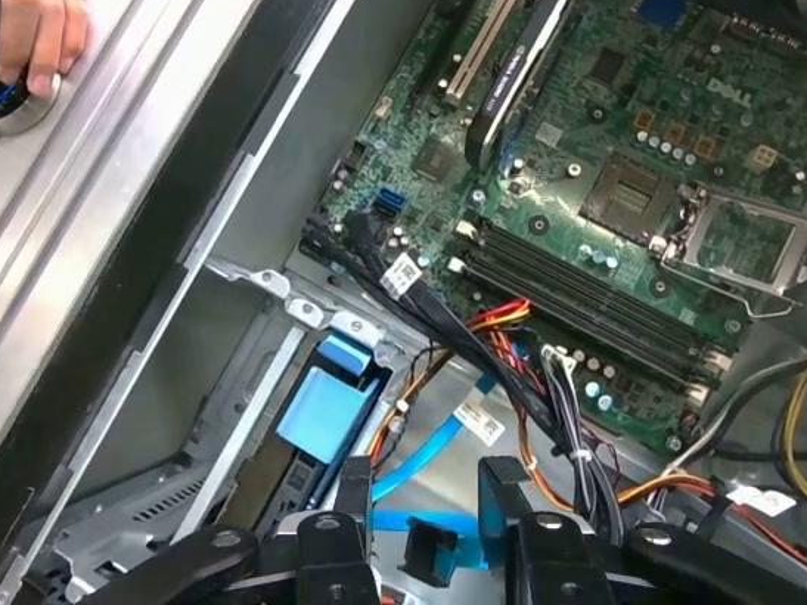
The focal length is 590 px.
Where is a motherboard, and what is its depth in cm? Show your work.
Position in the image: (589, 143)
Edges: (423, 23), (787, 289)
Size in pixels = √((787 − 423)² + (289 − 23)²) = 451 px
Physical size ≈ 25.3 cm
Distance from the camera = focal length × physical size ÷ size in pixels = 590 × 25.3 ÷ 451 = 33.1 cm
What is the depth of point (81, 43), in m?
0.39
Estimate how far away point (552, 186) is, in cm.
34.0
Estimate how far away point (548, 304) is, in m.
0.32
